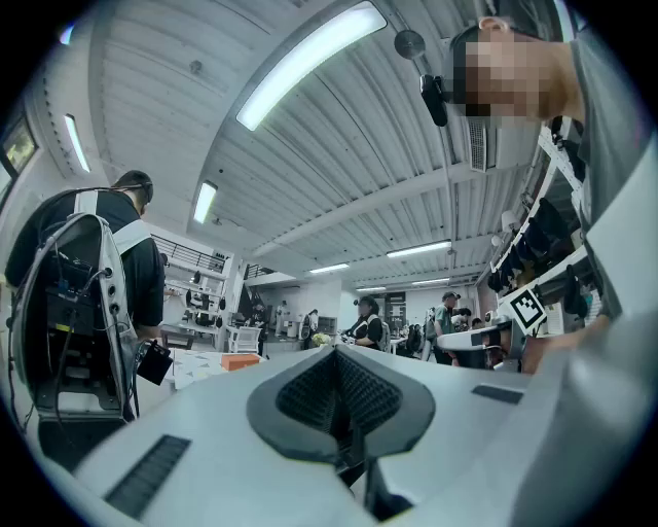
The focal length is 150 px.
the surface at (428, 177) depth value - 153.7 centimetres
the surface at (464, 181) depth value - 151.3 centimetres
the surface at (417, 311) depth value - 519.2 centimetres
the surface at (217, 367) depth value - 79.8 centimetres
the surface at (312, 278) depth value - 548.4 centimetres
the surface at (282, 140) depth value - 137.7 centimetres
